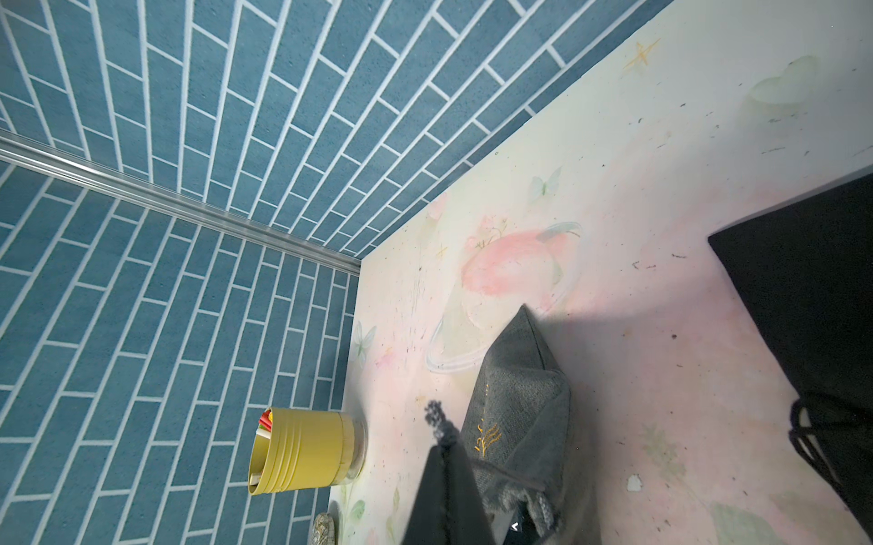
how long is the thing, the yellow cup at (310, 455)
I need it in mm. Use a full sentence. At its longest, the yellow cup at (310, 455) measures roughly 178 mm.
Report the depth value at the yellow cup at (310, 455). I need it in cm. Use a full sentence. The distance between the lens and the yellow cup at (310, 455) is 46.8 cm.
